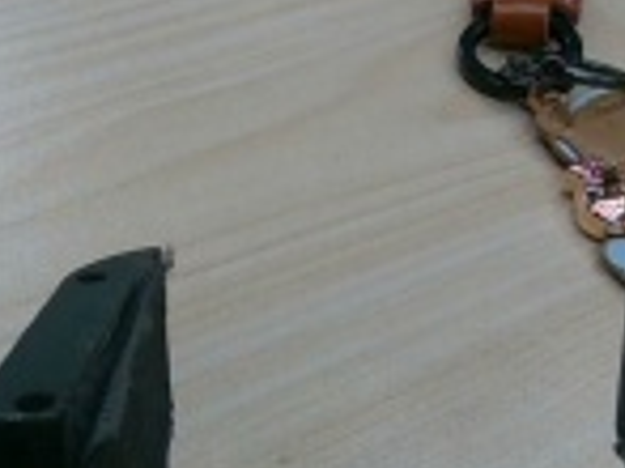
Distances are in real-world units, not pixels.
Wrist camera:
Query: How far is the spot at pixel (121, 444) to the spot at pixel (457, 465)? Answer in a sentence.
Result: Measured in 3D, the distance from the spot at pixel (121, 444) to the spot at pixel (457, 465) is 7.2 centimeters.
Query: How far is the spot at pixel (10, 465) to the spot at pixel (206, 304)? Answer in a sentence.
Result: Measured in 3D, the distance from the spot at pixel (10, 465) to the spot at pixel (206, 304) is 8.6 centimeters.
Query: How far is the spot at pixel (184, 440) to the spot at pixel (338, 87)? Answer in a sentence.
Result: Measured in 3D, the distance from the spot at pixel (184, 440) to the spot at pixel (338, 87) is 9.3 centimeters.
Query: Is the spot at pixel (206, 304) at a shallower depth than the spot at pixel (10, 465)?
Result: No
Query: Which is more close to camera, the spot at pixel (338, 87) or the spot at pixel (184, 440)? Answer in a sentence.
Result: From the camera's viewpoint, the closer of the spot at pixel (338, 87) and the spot at pixel (184, 440) is the spot at pixel (184, 440).
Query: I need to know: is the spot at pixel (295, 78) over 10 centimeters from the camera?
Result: Yes
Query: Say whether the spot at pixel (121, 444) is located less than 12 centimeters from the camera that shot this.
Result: Yes
